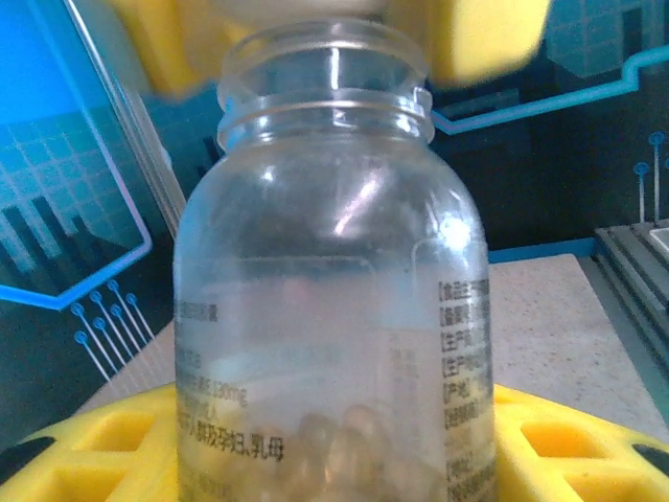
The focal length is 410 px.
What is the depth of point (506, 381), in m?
0.408
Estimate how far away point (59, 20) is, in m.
0.648
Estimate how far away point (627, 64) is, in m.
0.520
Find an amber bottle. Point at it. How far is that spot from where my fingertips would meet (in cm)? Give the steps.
Where the fingertips would meet: at (340, 400), depth ≈ 9.3 cm
Amber bottle: at (329, 314), depth ≈ 5.1 cm
Forward = object depth − fingertip depth = 5.1 − 9.3 = -4.2 cm
Right of the fingertips ≈ -0.2 cm
Down from the fingertips ≈ -2.6 cm
Total distance = √(forward² + right² + down²) = √((-4.2)² + (-0.2)² + (-2.6)²) = 4.9 cm
